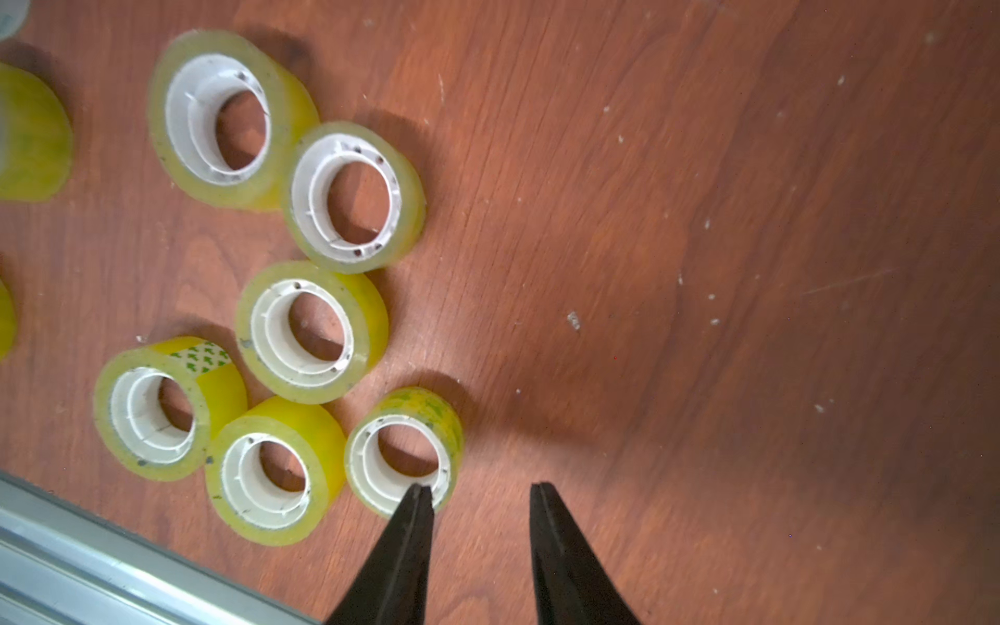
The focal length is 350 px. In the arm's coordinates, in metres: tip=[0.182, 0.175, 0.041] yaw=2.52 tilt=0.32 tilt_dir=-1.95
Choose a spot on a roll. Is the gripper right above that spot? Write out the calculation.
Roll: pixel (161, 452)
Where the gripper would land: (498, 437)
Offset right in the picture ~ -0.127 m
Offset up in the picture ~ -0.006 m
Picture right, in the arm's axes = (cos(yaw), sin(yaw)) = (cos(2.52), sin(2.52)) = (-0.813, 0.582)
Picture up, in the arm's axes = (-sin(yaw), cos(yaw)) = (-0.582, -0.813)
Move = offset right * picture right + offset up * picture up = -0.127 * (-0.813, 0.582) + (-0.006) * (-0.582, -0.813) = (0.107, -0.069) m
New position = tip + move = (0.182, 0.175) + (0.107, -0.069) = (0.289, 0.106) m
Distance to move = sqrt(0.107**2 + (-0.069)**2) = 0.127 m
Lined up (within 0.02 m)? 0.127 >= 0.02, so no
